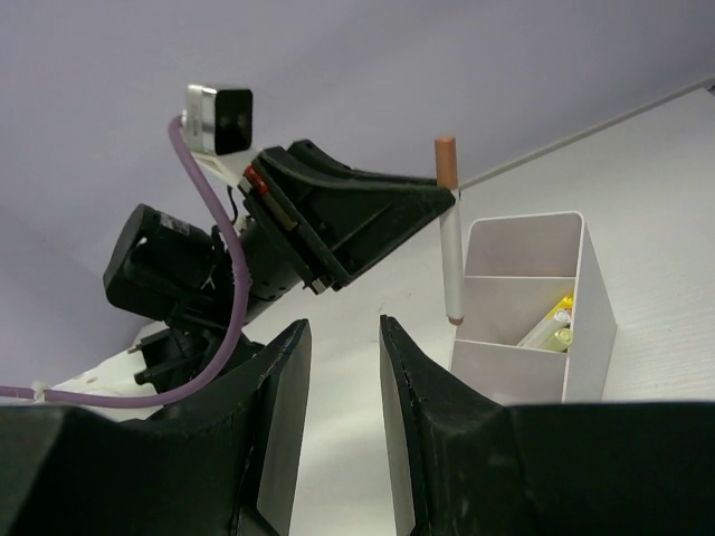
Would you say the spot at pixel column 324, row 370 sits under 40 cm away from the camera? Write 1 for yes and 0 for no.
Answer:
0
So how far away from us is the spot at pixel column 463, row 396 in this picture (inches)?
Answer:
Around 3.2 in
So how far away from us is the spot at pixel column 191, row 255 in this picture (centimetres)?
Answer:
Around 29.2 cm
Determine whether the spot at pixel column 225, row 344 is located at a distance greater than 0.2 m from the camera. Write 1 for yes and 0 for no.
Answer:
1
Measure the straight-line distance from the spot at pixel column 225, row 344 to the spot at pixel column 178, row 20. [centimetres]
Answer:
Around 51.5 cm
